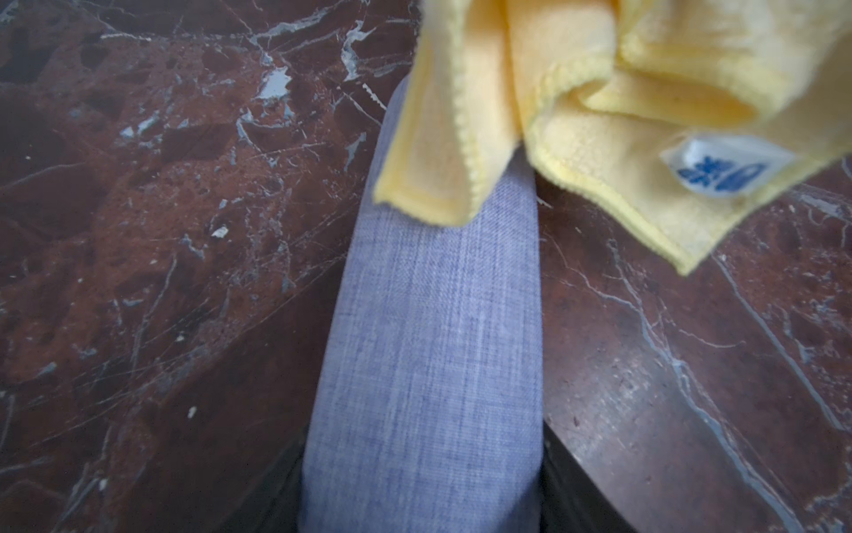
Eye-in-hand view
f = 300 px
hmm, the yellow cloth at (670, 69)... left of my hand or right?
Right
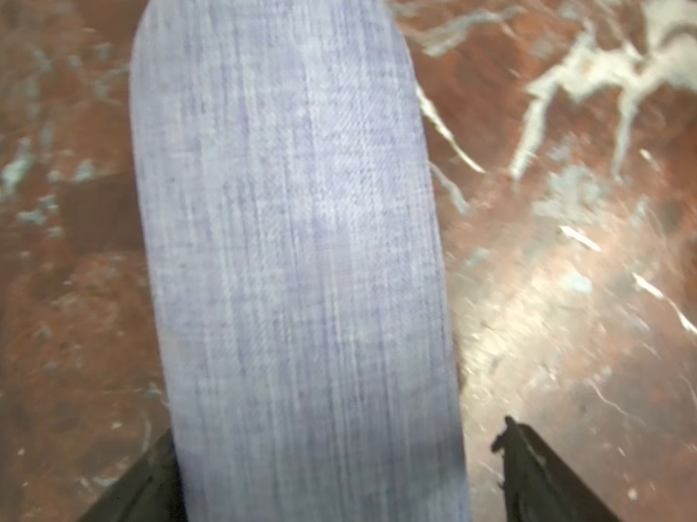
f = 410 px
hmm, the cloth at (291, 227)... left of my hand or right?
Left
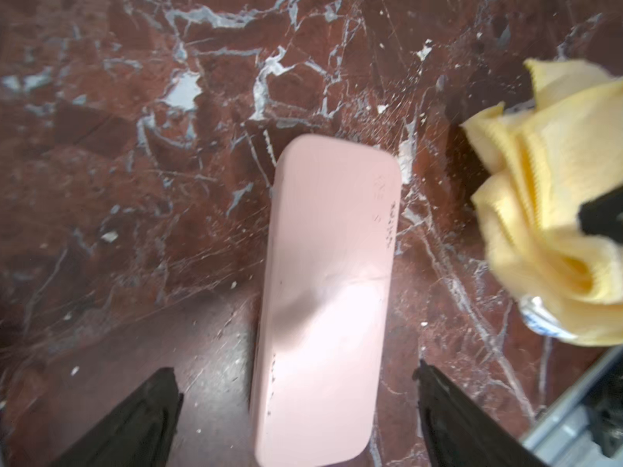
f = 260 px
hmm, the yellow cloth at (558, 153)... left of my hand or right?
Right
